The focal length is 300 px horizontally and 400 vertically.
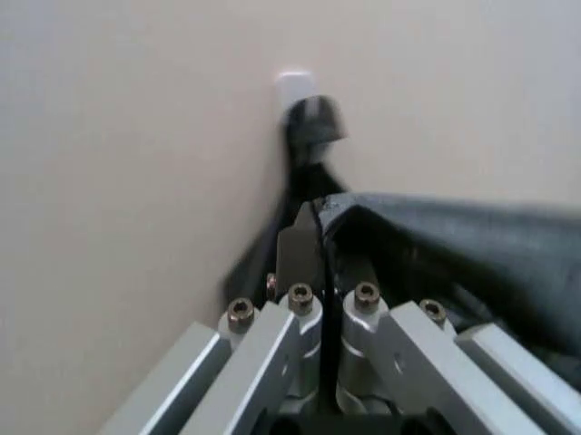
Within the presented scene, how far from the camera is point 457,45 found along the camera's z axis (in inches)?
20.90

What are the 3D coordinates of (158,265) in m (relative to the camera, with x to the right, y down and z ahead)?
(-0.137, 0.036, 0.308)

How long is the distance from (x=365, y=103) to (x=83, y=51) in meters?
0.344

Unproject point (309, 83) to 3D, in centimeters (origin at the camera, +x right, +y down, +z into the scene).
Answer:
(2.5, -13.0, 37.6)

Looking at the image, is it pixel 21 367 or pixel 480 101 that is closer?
pixel 21 367

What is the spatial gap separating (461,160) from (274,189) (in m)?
0.415

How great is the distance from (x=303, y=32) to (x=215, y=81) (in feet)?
0.417

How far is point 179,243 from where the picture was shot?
1.038ft

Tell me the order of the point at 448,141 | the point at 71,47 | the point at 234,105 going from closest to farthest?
the point at 71,47
the point at 234,105
the point at 448,141

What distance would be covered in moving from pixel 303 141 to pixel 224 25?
12.7 centimetres

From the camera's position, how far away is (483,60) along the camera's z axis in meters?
0.577

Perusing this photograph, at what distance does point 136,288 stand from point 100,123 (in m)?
0.124

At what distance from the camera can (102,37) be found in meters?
0.262

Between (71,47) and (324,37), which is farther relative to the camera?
(324,37)

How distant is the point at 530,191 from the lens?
2.412ft

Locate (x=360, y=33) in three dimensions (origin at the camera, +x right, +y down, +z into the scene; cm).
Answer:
(10.1, -19.7, 41.6)

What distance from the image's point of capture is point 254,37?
0.336m

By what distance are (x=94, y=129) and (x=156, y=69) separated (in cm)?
7.1

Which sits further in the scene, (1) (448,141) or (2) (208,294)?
(1) (448,141)

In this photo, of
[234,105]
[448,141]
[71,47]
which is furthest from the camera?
[448,141]

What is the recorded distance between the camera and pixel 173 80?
0.975 feet

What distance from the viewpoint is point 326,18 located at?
0.385 metres

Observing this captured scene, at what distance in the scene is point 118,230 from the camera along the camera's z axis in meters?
0.285
